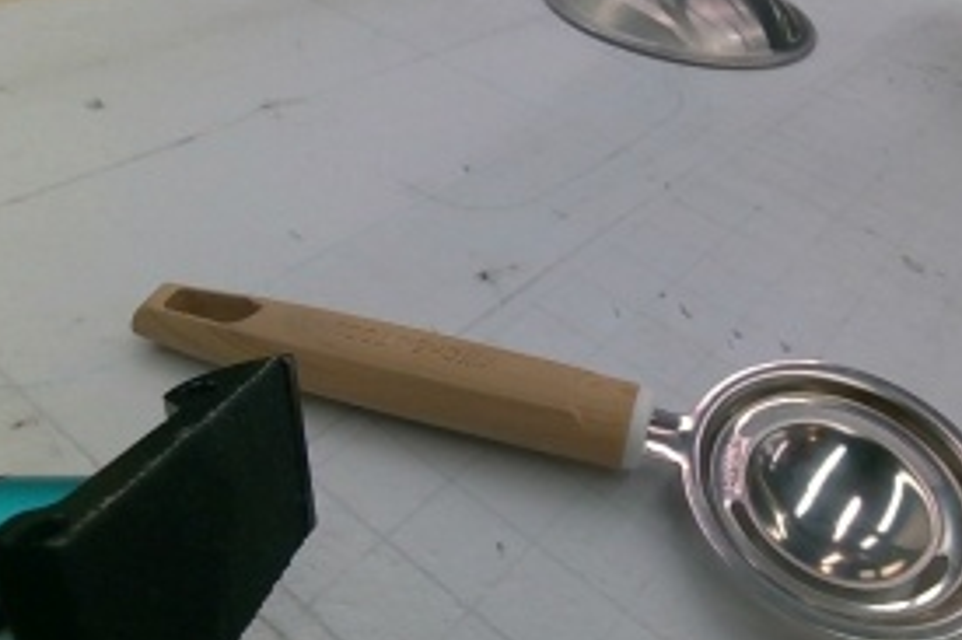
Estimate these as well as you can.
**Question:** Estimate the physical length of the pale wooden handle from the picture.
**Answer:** I'd guess 12.0 centimeters.

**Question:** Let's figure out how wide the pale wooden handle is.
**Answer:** I'd estimate 2.0 centimeters.

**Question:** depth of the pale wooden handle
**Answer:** The pale wooden handle sits about 16.6 centimeters away.

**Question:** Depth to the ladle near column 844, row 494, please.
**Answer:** It's roughly 17.0 centimeters from the lens.

